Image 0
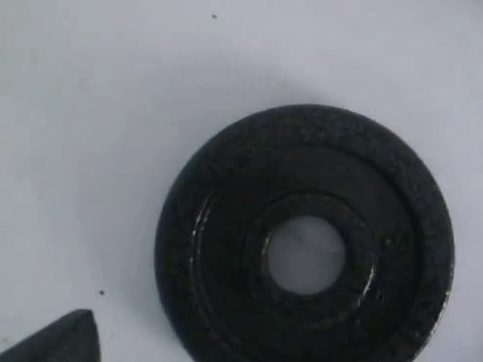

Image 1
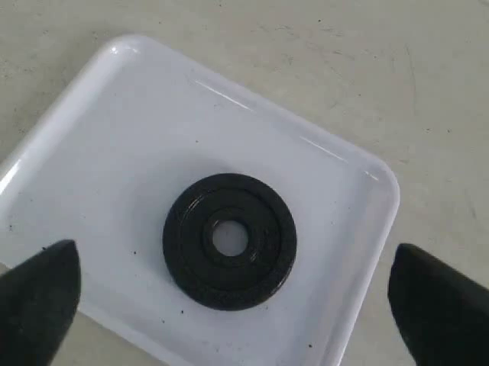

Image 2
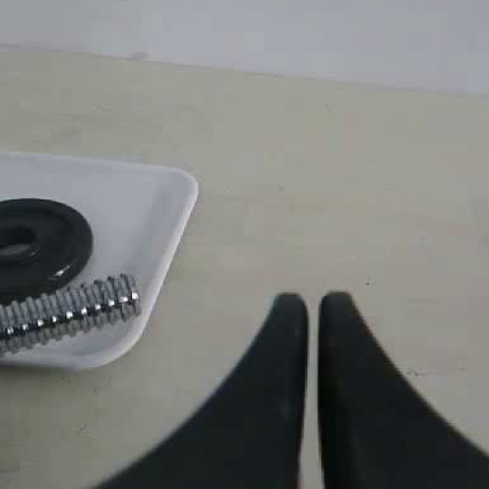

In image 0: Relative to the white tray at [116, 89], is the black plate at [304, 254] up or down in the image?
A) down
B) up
A
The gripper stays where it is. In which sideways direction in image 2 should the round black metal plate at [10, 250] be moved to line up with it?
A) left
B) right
B
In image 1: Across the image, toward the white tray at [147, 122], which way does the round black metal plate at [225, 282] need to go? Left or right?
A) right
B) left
B
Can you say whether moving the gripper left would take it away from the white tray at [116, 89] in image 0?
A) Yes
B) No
B
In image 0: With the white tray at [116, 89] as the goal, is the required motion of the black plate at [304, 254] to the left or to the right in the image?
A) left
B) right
A
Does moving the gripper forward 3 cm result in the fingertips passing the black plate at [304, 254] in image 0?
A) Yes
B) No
B
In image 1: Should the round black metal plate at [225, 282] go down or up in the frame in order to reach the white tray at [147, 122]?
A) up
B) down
A
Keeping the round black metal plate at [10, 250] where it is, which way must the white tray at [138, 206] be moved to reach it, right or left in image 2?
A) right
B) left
B
